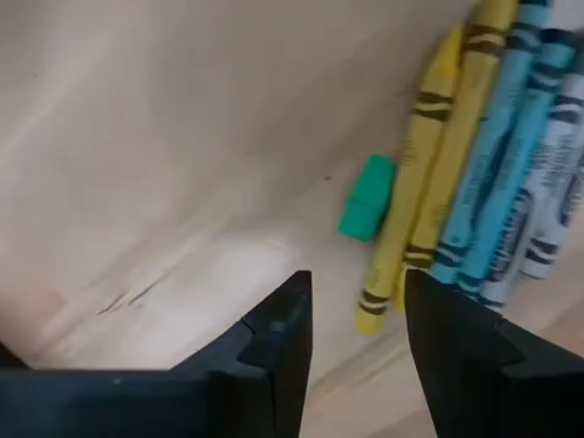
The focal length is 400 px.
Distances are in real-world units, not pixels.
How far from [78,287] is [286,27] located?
0.352ft

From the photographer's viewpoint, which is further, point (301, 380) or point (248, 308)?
point (248, 308)

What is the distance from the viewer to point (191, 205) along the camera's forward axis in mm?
124

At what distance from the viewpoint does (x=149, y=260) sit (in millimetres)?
132

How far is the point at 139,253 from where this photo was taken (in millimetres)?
132

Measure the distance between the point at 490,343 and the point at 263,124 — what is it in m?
0.082

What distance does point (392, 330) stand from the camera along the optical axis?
0.128 meters

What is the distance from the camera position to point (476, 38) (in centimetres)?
9.6

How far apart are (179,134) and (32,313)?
0.279 feet

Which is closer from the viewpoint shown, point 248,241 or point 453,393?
point 453,393

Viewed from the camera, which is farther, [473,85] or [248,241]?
[248,241]

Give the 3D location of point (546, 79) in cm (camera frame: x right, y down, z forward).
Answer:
(6.5, -3.6, 9.5)

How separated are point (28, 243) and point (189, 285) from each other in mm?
54

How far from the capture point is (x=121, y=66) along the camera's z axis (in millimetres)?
115

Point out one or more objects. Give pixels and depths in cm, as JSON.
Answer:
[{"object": "small green fragment", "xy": [368, 212], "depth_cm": 11.2}]

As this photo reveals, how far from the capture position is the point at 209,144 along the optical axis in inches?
4.66

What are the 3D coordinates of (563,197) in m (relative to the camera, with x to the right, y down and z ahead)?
(0.075, -0.006, 0.103)

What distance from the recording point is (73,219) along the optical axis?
0.431 ft
